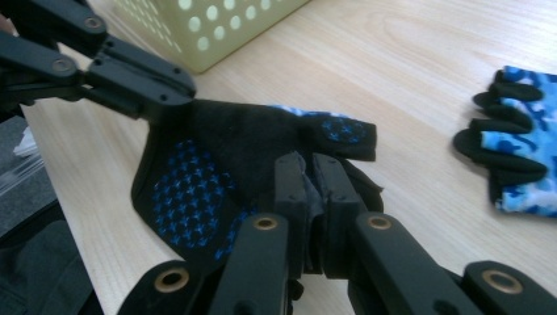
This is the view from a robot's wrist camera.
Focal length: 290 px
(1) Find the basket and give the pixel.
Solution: (210,25)
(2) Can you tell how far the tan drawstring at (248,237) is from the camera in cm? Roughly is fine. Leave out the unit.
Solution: Tan drawstring not found
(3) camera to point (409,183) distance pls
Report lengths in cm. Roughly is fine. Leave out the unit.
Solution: 15
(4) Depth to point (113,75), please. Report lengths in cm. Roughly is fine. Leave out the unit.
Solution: 12
